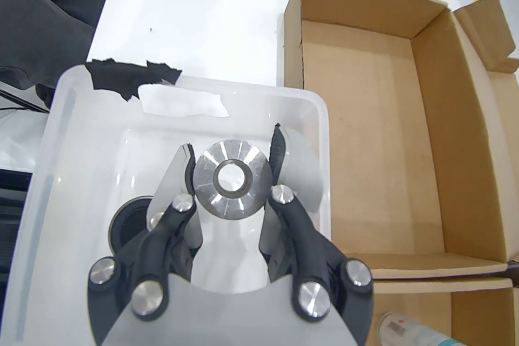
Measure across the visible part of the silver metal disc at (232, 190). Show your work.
True size ≈ 3.9 cm
Endpoints: (232, 139), (232, 219)
Apparent size = 219 - 139 = 80 px
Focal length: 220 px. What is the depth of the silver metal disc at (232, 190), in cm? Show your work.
Distance from the camera = focal length · true size / apparent size = 220 · 3.9 / 80 = 10.7 cm
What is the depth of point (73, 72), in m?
0.154
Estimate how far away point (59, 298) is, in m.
0.191
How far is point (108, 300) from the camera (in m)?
0.062
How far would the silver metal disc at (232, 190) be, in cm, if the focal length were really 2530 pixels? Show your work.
Distance from the camera = focal length · true size / apparent size = 2530 · 3.9 / 80 = 123.3 cm
